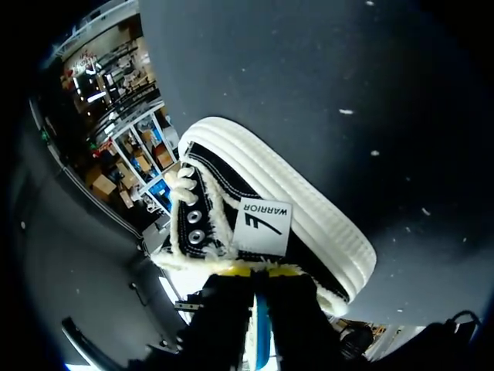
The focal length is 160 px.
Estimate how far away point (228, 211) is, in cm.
11.8
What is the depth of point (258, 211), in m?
0.107
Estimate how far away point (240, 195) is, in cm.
11.9
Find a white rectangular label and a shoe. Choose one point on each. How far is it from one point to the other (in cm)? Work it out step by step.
White rectangular label: at (261, 232), depth ~ 10.3 cm
Shoe: at (228, 165), depth ~ 12.7 cm
Difference in the image plane ~ 5.4 cm
Depth difference = 12.7 - 10.3 = 2.4 cm
Total distance = sqrt(difference in the image plane**2 + depth difference**2) = sqrt(5.4**2 + 2.4**2) = 5.9 cm
